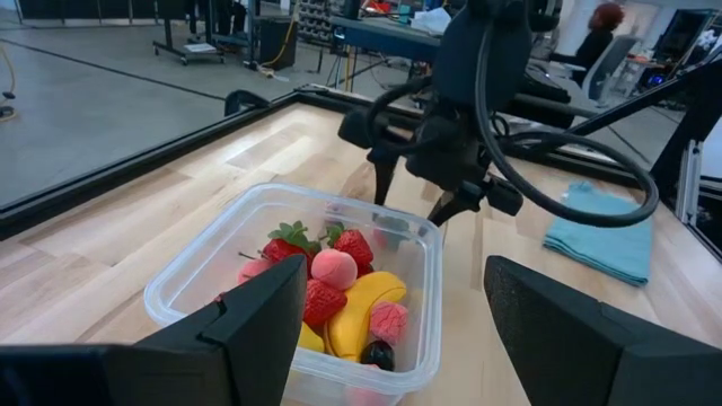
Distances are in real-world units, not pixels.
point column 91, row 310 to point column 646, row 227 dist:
0.69 m
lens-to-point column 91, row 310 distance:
0.28 m
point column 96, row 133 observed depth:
2.37 m
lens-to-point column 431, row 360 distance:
0.21 m
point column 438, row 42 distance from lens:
1.05 m
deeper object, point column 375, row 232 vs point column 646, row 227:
point column 646, row 227
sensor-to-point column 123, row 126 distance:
2.50 m
